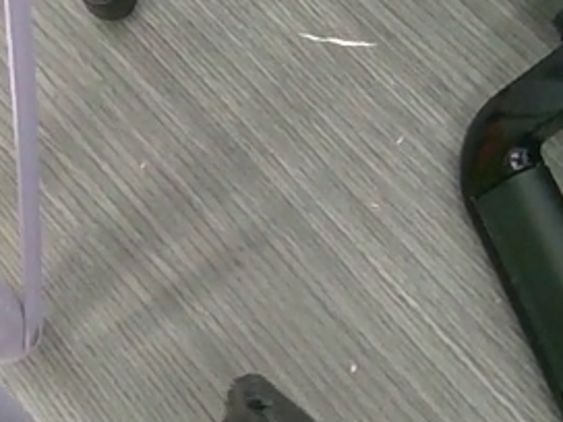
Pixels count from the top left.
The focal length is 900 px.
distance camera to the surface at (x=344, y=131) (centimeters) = 31.2
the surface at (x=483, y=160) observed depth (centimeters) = 28.9
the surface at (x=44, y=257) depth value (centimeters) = 29.0
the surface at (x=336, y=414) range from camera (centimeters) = 27.9
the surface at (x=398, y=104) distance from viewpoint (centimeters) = 31.6
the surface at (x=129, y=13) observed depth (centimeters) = 32.3
